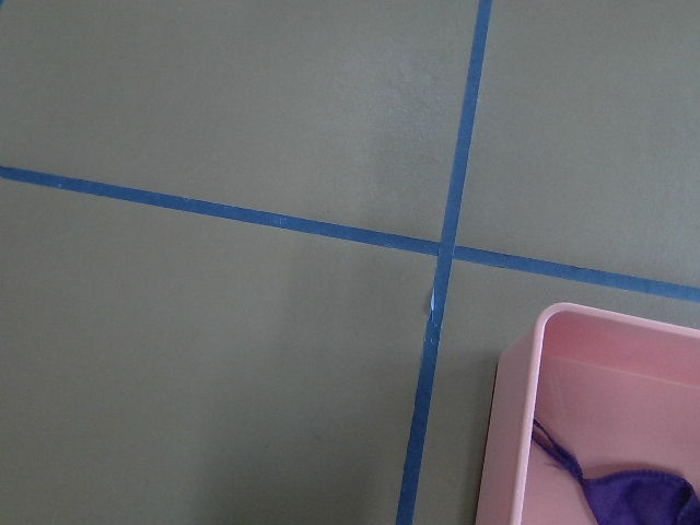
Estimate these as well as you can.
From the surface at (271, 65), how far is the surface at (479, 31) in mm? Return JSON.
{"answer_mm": 167}
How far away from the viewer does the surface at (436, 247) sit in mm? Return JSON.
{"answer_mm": 355}
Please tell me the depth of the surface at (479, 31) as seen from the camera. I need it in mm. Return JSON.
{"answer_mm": 401}
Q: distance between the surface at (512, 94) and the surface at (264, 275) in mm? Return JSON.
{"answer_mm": 231}
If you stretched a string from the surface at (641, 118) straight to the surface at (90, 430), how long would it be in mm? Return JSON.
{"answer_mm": 445}
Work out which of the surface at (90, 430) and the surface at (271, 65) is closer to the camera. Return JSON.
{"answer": "surface at (90, 430)"}
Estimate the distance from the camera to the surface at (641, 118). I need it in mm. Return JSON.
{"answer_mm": 377}
